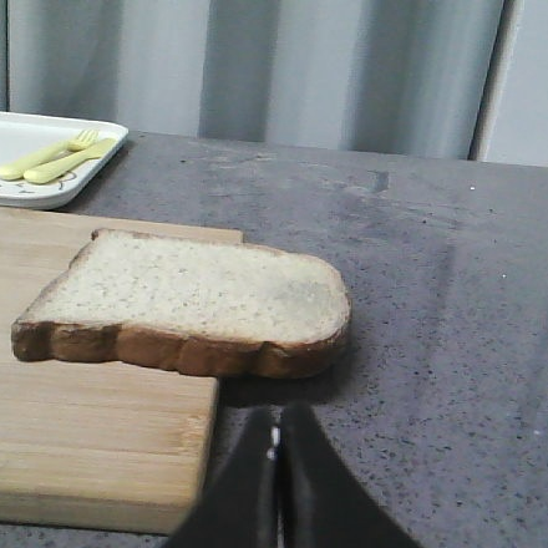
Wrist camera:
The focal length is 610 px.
**Is the target, the bread at (191, 302), left or right of where the fingers are?**
left

**Robot, how far forward along the gripper's pointing direction is the bread at (191, 302) from your fingertips?**
15.7 centimetres

